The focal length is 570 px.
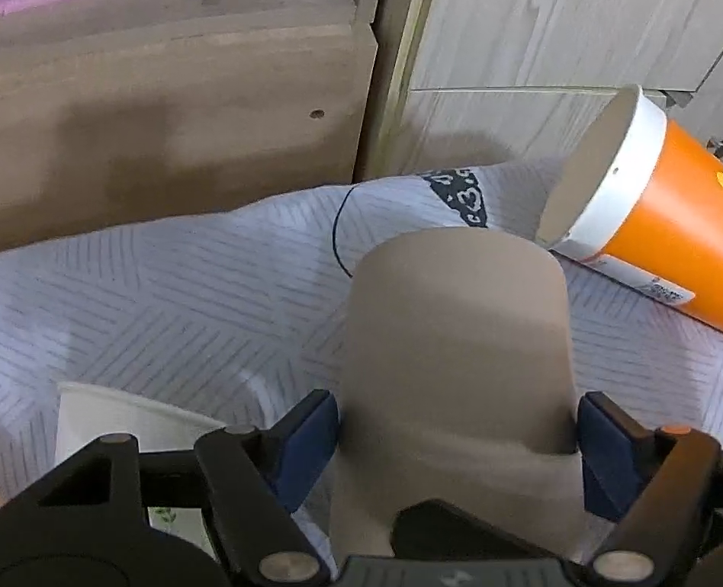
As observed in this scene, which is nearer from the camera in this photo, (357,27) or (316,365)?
(316,365)

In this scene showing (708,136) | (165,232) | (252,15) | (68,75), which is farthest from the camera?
(708,136)

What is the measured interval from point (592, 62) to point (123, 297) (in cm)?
49.5

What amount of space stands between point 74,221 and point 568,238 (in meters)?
0.517

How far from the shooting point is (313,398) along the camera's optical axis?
14.0cm

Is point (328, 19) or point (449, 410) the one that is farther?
point (328, 19)

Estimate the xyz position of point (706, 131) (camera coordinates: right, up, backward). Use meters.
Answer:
(0.489, 0.234, -0.684)

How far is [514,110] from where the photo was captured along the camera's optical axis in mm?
542

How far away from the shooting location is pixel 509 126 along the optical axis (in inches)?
22.21

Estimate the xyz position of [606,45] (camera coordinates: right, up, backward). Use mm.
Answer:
(236, 247, -487)

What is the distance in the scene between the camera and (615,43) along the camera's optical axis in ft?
1.597

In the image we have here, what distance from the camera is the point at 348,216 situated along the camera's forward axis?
252 mm

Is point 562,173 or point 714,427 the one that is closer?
point 714,427

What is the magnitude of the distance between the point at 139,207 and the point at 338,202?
0.385 m

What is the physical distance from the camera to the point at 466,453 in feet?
0.417

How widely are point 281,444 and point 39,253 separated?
17.4cm

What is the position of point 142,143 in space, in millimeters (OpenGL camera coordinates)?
(-210, 137, -496)

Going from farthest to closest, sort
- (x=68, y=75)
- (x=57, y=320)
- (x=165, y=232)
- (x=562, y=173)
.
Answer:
1. (x=68, y=75)
2. (x=562, y=173)
3. (x=165, y=232)
4. (x=57, y=320)

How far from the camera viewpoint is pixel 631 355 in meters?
0.237

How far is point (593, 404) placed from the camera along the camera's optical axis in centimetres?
12.7

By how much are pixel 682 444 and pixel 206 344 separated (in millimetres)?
172

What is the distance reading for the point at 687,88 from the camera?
1.893 ft

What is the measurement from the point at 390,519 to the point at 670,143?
0.588 feet
